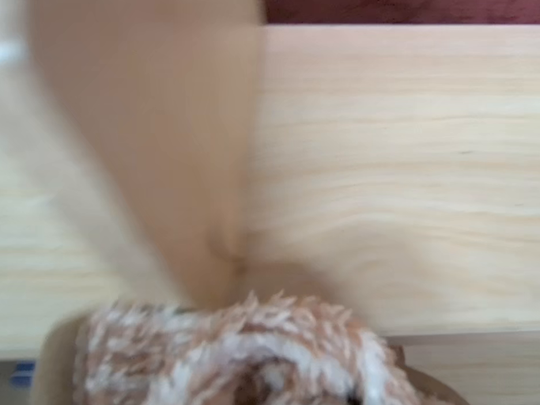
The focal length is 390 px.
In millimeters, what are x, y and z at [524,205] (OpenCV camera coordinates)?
(92, 1, 127)

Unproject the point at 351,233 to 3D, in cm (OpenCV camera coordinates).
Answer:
(2.8, 0.9, 12.8)

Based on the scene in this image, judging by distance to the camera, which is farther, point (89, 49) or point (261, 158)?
point (261, 158)

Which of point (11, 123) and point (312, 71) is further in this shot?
point (312, 71)

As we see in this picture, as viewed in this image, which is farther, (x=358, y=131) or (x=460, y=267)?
(x=358, y=131)

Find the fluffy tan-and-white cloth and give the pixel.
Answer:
[216, 396]

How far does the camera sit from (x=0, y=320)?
0.416 feet

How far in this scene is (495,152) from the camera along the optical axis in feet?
0.461

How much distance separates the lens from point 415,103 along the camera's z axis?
159 mm

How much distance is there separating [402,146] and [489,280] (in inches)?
2.27

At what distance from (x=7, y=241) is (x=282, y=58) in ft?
0.408

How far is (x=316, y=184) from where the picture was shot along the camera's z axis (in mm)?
142

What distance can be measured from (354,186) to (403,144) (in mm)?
28

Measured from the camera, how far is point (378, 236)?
12.7cm

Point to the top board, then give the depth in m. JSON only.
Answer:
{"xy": [475, 167], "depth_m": 0.137}

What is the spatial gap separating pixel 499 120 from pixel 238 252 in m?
0.118

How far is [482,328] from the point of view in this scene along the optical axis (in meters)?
0.106

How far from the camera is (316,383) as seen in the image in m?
0.081

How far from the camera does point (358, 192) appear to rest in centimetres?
13.7
